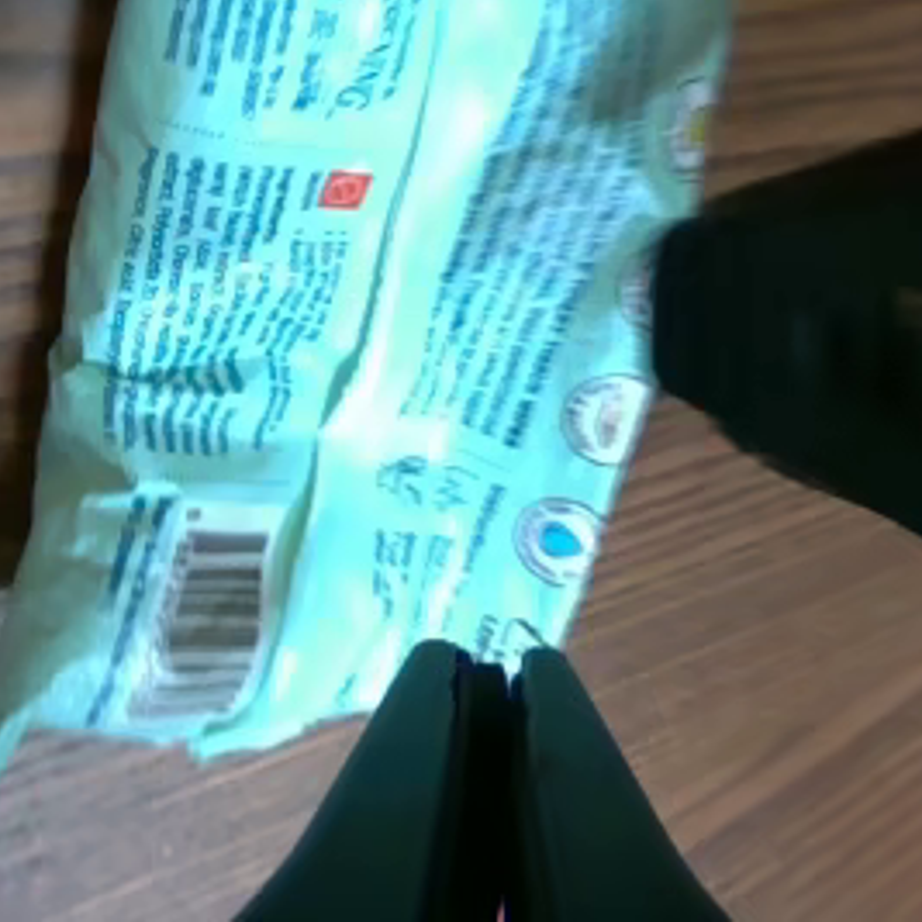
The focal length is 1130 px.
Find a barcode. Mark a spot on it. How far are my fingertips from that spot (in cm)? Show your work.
Where the fingertips would meet: at (477, 701), depth: about 9.5 cm
Barcode: at (212, 606), depth: about 12.9 cm
Ahead = object depth - fingertip depth = 12.9 - 9.5 = 3.4 cm
Right of the fingertips: about -3.1 cm
Down from the fingertips: about 0.1 cm
Distance = sqrt(ahead^2 + right^2 + down^2) = sqrt(3.4^2 + (-3.1)^2 + 0.1^2) = 4.6 cm
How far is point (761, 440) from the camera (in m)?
0.099
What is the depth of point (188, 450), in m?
0.127
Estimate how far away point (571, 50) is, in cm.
12.7
